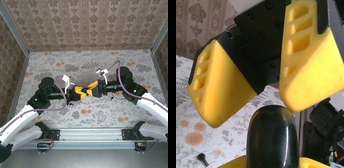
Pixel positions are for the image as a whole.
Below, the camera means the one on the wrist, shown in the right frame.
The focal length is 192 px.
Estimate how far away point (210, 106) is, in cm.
12.3
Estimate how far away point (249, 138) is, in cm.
7.2
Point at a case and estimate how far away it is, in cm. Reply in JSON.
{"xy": [272, 152], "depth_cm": 6.6}
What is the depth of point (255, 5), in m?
0.143
